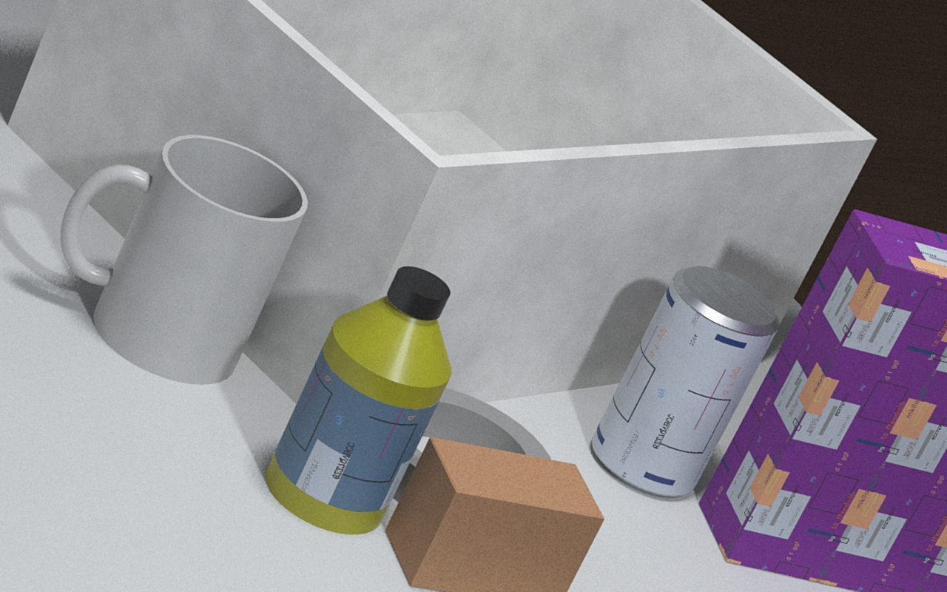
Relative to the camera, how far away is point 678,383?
1.954 meters

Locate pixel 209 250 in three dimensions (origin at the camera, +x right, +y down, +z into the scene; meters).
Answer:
(-0.140, -0.024, 1.843)

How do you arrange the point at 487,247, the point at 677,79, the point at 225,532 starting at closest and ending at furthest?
1. the point at 225,532
2. the point at 487,247
3. the point at 677,79

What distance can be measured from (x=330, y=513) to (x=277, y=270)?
0.150 m

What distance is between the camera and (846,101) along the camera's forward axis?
4.635m

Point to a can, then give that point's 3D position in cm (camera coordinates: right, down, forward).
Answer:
[684,381], at (11.9, 4.8, 195.3)

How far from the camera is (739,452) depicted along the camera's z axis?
197.3 cm

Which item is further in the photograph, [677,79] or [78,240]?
[677,79]

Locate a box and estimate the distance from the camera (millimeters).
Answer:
(492, 521), 1789 millimeters

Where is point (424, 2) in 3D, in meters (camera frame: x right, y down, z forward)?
(-0.032, -0.189, 2.241)

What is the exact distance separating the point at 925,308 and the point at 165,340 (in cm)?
41.3

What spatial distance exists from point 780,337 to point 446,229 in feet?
1.434

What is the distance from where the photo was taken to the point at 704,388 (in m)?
1.954

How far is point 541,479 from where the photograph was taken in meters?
1.817

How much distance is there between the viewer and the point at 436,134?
2292mm

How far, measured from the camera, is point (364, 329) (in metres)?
1.779

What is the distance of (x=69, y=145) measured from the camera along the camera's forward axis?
2022 mm

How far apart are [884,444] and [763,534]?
85 millimetres

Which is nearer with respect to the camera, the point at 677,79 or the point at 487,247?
the point at 487,247
